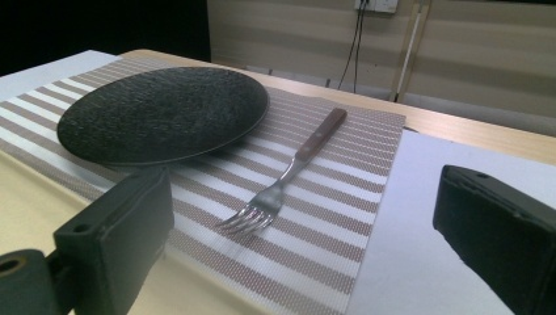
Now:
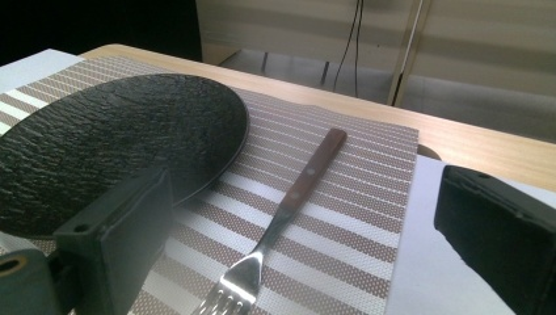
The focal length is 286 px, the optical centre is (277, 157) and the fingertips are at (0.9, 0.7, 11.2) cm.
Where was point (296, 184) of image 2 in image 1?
[307, 142]
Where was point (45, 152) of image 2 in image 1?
[105, 119]
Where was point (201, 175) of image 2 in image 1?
[232, 133]
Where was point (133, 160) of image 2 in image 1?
[176, 126]
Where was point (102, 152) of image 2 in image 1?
[150, 120]
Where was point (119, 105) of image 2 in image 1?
[160, 89]
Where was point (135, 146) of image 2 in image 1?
[176, 117]
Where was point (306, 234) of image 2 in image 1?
[315, 175]
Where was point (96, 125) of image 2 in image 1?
[142, 102]
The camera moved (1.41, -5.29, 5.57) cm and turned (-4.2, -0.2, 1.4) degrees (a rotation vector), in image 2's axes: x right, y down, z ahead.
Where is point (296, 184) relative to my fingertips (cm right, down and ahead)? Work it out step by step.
Same point in image 1: (307, 142)
Lens distortion: small
Without the rotation = (307, 142) rotated by (4.2, 0.2, -1.4) degrees = (308, 120)
Parallax in y = 120 − 184 = -64 px
Pixels from centre = 120 − 157 = -37 px
Depth = (focal length × move down − pixels from centre × move ahead) / parallax = (286 × (-5.29) − (-37) × 5.57) / (-64) = (-1512.94 − (-206.09)) / (-64) = -1306.85 / (-64) = 20.4 cm
Right of the camera = (x − centre x) × depth / focal length = (296 − 277) × 20.4 / 286 = 1.4 cm
Down from the camera = (y − centre y) × depth / focal length = (184 − 157) × 20.4 / 286 = 1.9 cm
From the fingertips = (right, down, depth) − fingertips = (1.4, 1.9, 20.4) − (0.9, 0.7, 11.2) = (0.5, 1.2, 9.2) cm
Is that point where the fingertips would close? no
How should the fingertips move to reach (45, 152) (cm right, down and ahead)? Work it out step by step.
Same point in image 1: (105, 119)
Lens distortion: small
Without the rotation = (105, 119) rotated by (4.2, 0.2, -1.4) degrees = (103, 102)
Parallax in x = 103 − 45 = 58 px
Pixels from centre = 103 − 277 = -174 px
Depth = (focal length × move right − pixels from centre × move ahead) / parallax = (286 × 1.41 − (-174) × 5.57) / 58 = (403.26 − (-969.18)) / 58 = 1372.44 / 58 = 23.7 cm
Right of the camera ≈ -19.5 cm
Down from the camera ≈ -0.3 cm
From the fingertips = (right, down, depth) − fingertips = (-19.5, -0.3, 23.7) − (0.9, 0.7, 11.2) = (-20.4, -1.0, 12.5) cm
Is that point where the fingertips would close? no
